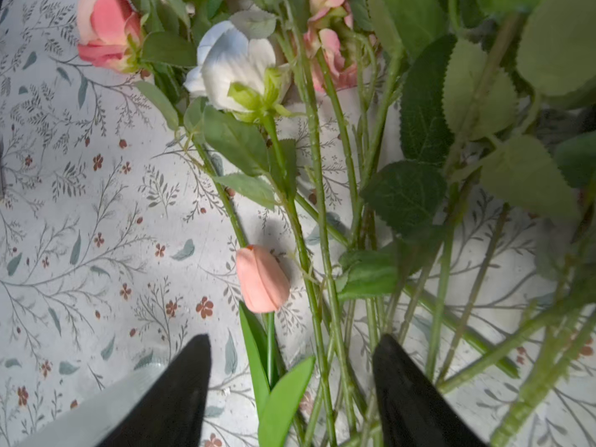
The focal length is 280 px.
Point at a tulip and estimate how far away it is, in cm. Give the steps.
Pixel: (262, 278)
Opposite edges: (239, 283), (283, 272)
Size in pixels = sqrt((283 - 239)^2 + (283 - 272)^2) = 45 px
Actual size ≈ 3.1 cm
Distance = focal length * actual size / size in pixels = 280 * 3.1 / 45 = 19.3 cm
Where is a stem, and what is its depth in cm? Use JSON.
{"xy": [469, 304], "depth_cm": 17.3}
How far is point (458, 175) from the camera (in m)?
0.13
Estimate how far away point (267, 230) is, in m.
0.23
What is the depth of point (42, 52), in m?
0.37
